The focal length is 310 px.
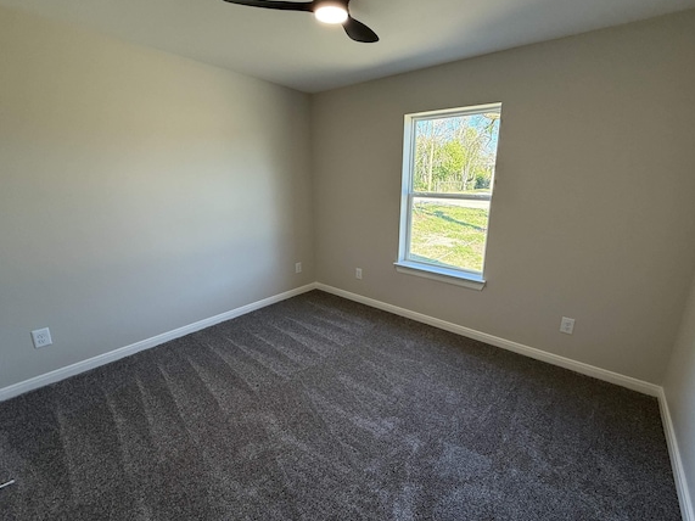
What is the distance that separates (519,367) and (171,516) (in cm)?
225

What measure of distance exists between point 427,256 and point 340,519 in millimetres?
2196

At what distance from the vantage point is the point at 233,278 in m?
3.15

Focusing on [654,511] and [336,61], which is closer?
[654,511]

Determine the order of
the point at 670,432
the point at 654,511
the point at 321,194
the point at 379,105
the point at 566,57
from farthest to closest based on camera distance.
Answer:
1. the point at 321,194
2. the point at 379,105
3. the point at 566,57
4. the point at 670,432
5. the point at 654,511

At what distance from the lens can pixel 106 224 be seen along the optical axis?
2310mm

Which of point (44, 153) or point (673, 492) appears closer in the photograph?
point (673, 492)

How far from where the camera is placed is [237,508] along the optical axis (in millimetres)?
1359

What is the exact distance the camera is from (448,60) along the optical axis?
7.81ft

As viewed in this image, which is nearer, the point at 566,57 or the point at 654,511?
the point at 654,511

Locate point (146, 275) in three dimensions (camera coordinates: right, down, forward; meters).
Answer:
(-1.59, 0.12, 2.57)

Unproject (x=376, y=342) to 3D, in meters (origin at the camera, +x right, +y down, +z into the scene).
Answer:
(0.26, 0.70, 2.67)

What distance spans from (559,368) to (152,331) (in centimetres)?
322

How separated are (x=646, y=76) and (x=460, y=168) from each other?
1.21 meters

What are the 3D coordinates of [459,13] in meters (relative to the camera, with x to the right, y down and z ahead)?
(0.63, -1.38, 1.70)

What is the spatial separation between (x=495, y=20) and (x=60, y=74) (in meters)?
2.66

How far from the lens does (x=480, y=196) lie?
2508 mm

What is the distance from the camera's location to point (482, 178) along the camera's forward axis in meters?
2.48

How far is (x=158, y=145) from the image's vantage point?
8.09 ft

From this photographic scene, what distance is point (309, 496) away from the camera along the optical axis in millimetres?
1400

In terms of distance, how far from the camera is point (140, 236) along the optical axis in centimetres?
249

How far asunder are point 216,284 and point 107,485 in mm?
1749

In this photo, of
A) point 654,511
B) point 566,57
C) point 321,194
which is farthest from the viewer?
point 321,194
